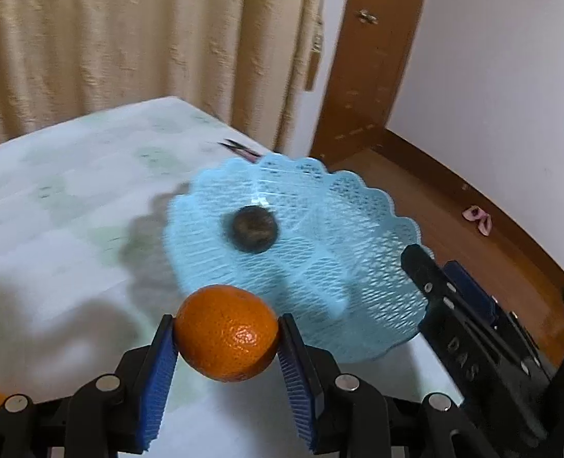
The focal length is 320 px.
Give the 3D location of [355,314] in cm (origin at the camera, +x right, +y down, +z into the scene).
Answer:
(6.2, 6.9, 25.1)

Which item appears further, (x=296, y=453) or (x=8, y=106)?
(x=8, y=106)

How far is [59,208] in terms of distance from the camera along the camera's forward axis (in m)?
0.267

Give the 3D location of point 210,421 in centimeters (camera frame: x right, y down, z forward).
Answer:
(-4.1, 12.3, 17.1)

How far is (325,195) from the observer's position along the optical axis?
0.321m

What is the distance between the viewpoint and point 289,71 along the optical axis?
88.5cm

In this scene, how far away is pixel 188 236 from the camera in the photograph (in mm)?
230

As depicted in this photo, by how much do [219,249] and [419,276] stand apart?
0.161 meters

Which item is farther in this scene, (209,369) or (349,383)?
(209,369)

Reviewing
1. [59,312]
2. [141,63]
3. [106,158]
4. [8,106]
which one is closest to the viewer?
[59,312]

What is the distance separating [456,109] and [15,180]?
2.377 meters

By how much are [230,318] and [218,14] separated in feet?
2.617

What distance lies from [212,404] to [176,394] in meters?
0.025

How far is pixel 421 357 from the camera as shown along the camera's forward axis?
0.789ft

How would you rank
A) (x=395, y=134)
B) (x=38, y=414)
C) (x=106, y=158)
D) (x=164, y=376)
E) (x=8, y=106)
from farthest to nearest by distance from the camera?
(x=395, y=134), (x=8, y=106), (x=106, y=158), (x=164, y=376), (x=38, y=414)

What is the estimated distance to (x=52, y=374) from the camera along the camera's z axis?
0.516ft

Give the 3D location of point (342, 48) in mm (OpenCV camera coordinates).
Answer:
(319, -847, 1308)

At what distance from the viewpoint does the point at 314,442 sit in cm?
6.4

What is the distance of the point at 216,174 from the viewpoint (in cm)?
27.2

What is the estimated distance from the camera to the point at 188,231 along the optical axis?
0.233m

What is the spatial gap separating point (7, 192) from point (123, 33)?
0.512 metres

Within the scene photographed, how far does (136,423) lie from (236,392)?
0.147 m

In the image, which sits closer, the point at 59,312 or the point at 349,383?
the point at 349,383
